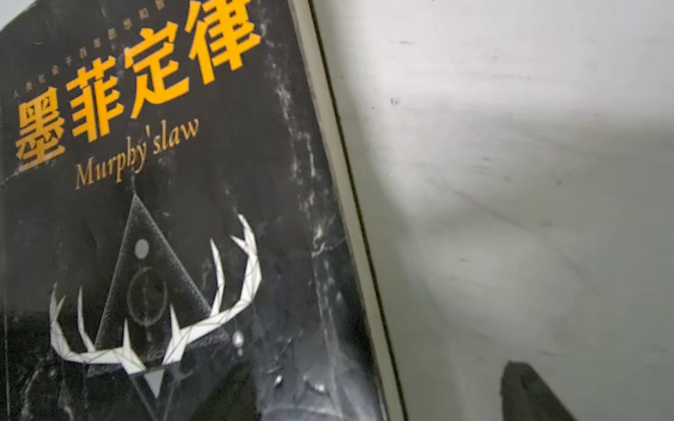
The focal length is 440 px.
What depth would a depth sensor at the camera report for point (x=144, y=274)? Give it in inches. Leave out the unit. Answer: 6.1
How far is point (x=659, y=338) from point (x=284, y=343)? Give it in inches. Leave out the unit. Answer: 3.8
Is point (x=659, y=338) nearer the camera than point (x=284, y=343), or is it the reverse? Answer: point (x=659, y=338)
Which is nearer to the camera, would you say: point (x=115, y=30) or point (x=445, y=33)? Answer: point (x=445, y=33)
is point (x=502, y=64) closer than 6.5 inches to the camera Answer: yes
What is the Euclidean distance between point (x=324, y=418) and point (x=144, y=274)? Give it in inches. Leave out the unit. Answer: 2.9
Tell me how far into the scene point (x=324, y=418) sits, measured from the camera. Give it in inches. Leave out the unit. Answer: 5.0
